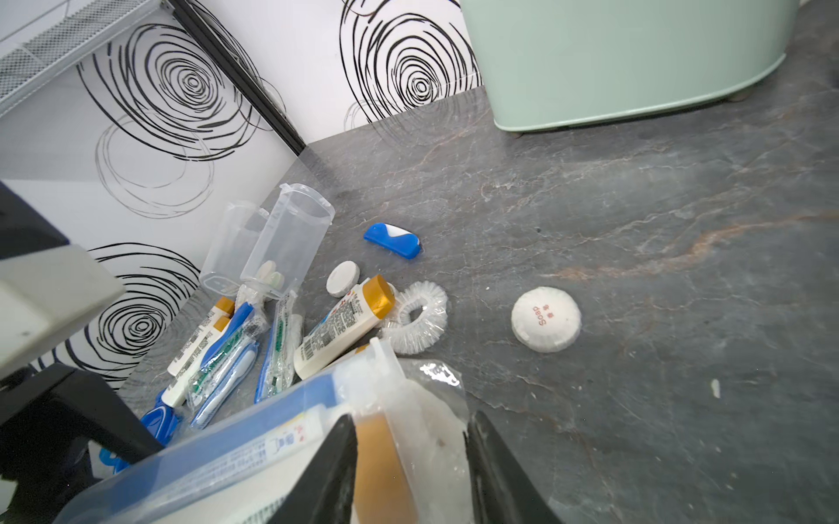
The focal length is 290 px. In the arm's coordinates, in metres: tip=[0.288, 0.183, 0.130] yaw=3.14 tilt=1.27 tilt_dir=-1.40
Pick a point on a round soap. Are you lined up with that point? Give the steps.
Round soap: pixel (546, 311)
Going straight down, the gripper lands at: (430, 438)
Offset right in the image ≈ 0.049 m
Offset up in the image ≈ 0.091 m
Image right, in the arm's axes = (cos(yaw), sin(yaw)) = (cos(3.14), sin(3.14)) = (-1.000, 0.002)
Image up, in the arm's axes = (-sin(yaw), cos(yaw)) = (-0.002, -1.000)
Move = offset right * image right + offset up * image up = 0.049 * (-1.000, 0.002) + 0.091 * (-0.002, -1.000) = (-0.049, -0.091) m
Goal = tip + move = (0.288, 0.183) + (-0.049, -0.091) = (0.239, 0.092) m
Length of the move = sqrt((-0.049)^2 + (-0.091)^2) = 0.103 m
Lined up (within 0.02 m)? 0.103 >= 0.02, so no
